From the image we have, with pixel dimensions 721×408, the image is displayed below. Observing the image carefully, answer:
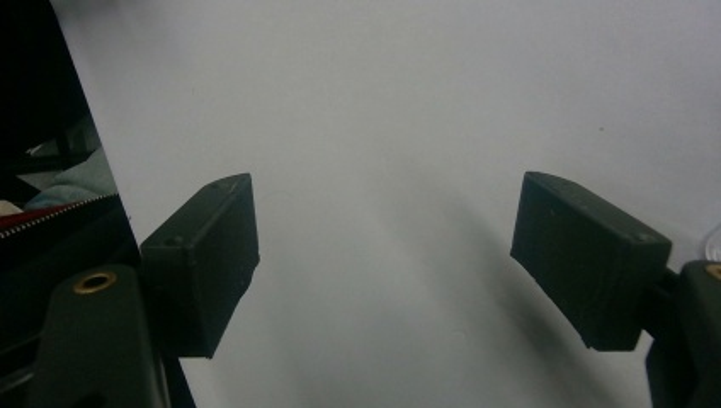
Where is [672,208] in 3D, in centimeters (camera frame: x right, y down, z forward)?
(9.5, 0.1, 11.1)

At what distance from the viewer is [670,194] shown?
0.370 ft

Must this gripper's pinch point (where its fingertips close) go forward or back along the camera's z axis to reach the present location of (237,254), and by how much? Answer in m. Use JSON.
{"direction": "back", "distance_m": 0.023}

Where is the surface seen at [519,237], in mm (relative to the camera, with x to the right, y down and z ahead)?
(44, 9, 101)

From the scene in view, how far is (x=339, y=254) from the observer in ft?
0.480

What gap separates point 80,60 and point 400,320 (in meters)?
0.312

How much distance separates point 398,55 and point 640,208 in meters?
0.113

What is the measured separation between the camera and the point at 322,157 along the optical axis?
0.166 meters

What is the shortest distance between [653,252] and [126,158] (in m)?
0.246

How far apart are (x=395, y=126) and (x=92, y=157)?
27.7 cm

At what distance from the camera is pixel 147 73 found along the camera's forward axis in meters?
0.240

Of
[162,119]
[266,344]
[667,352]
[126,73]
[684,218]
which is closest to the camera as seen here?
[667,352]

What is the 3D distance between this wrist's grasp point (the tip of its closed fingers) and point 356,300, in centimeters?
3.8

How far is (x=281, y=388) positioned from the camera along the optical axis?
0.136m

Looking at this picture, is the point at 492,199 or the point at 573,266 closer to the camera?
the point at 573,266

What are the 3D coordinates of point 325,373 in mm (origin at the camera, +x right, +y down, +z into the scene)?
(-12, 60, 132)

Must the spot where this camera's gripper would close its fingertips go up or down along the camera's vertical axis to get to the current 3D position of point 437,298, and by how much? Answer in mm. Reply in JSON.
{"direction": "down", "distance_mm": 24}

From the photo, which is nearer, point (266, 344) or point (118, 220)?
point (266, 344)

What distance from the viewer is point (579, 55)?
0.456ft

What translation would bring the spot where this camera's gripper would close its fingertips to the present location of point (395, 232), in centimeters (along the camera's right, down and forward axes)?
(0.5, 0.2, 2.9)

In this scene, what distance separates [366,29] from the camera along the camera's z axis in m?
0.183

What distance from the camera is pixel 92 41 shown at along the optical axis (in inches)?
11.15

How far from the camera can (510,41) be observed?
0.496 feet

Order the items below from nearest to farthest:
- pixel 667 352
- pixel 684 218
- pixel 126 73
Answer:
1. pixel 667 352
2. pixel 684 218
3. pixel 126 73

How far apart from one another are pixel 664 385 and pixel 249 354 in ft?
0.424

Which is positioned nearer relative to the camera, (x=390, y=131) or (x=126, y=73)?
(x=390, y=131)

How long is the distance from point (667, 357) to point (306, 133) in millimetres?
148
